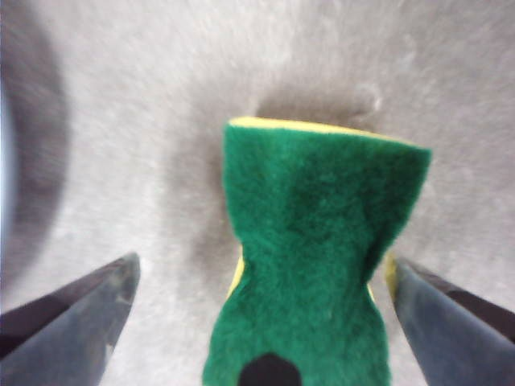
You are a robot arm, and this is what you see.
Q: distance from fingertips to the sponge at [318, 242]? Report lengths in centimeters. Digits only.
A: 2.4
